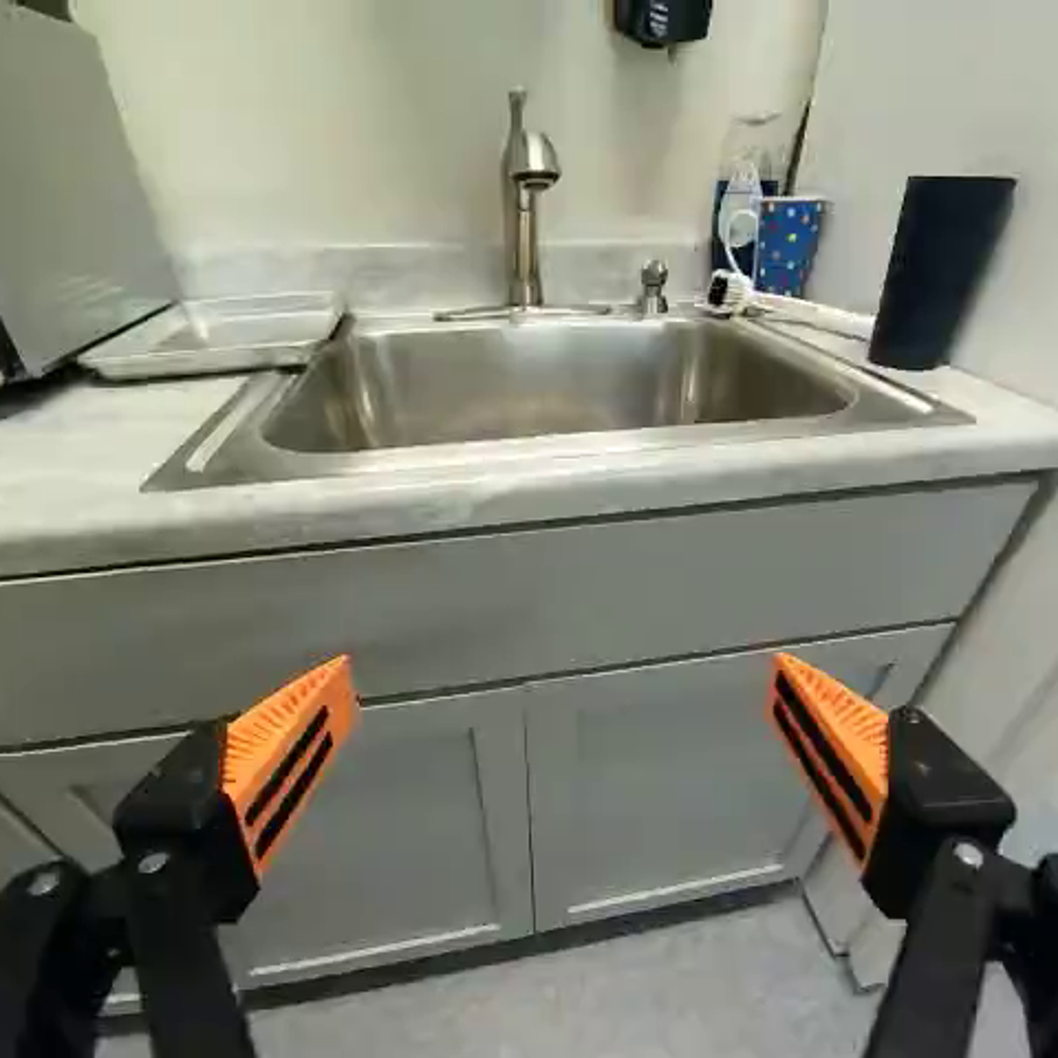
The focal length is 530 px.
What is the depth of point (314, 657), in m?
0.413
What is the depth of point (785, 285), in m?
0.756
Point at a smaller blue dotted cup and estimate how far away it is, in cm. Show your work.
Location: (792, 219)
Endpoints: (760, 239), (816, 248)
Span in the image = √((816 - 760)² + (248 - 239)²) = 57 px
Real span ≈ 8.0 cm
Depth = focal length × real span / span in the image = 530 × 8.0 / 57 = 74.4 cm
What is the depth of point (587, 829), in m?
0.685
